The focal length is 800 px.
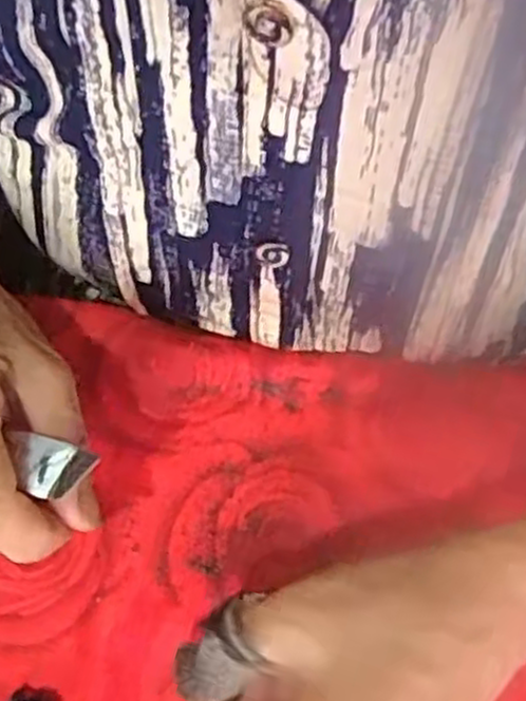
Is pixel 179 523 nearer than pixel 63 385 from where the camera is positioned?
No

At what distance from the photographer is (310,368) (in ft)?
1.11

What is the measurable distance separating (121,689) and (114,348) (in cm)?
13.7

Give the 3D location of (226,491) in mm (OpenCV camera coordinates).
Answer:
(-15, 58, 329)

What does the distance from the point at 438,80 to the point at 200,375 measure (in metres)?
0.15

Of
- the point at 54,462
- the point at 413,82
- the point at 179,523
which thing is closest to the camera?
the point at 413,82

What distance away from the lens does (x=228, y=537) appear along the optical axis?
0.32 metres

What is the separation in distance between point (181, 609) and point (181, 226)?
14.9 centimetres

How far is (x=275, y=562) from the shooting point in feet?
1.06

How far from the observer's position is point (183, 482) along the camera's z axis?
1.070ft

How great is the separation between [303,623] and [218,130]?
15.4cm

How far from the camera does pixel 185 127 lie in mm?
245

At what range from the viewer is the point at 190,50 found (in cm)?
22.0

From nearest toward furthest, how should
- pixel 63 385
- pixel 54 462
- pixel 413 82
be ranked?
pixel 413 82
pixel 54 462
pixel 63 385

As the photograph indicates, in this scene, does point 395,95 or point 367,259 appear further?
point 367,259

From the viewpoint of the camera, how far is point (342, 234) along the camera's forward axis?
27.5 cm

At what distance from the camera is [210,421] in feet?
1.10

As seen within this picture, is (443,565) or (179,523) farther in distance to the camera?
(179,523)

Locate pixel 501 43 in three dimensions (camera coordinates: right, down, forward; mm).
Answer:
(58, -76, 216)

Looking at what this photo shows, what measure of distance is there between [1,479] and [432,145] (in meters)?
0.16

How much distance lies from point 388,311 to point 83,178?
0.391ft

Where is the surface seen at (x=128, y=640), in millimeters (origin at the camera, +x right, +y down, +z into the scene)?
(-53, 114, 306)

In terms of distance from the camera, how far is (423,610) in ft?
0.80
